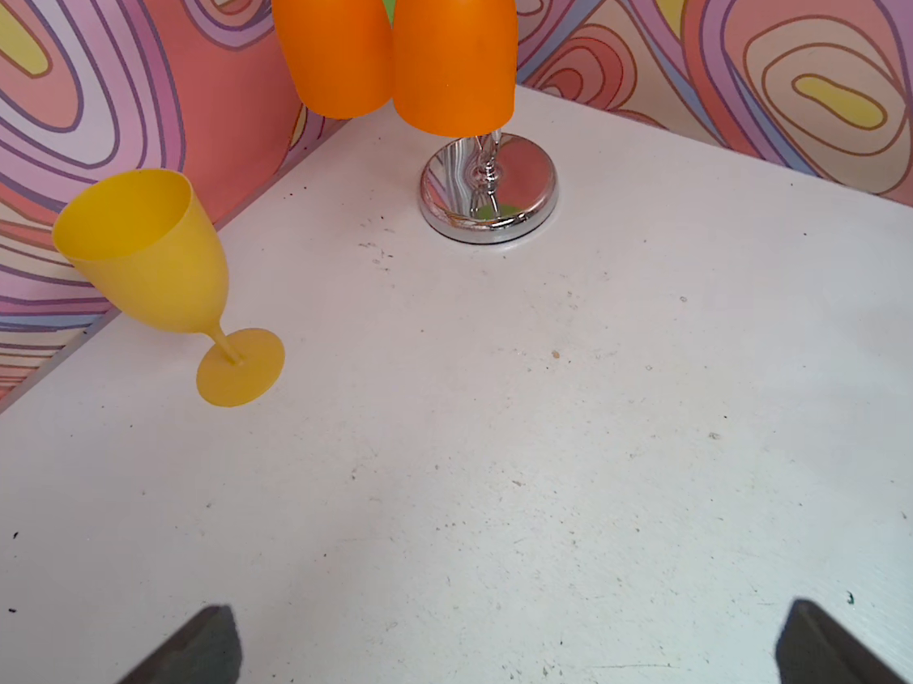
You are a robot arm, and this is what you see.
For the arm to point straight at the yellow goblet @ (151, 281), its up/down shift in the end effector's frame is 3.8 cm down.
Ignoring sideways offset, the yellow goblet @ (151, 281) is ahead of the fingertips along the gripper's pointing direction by 25.6 cm.
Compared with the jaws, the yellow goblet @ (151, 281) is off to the left.
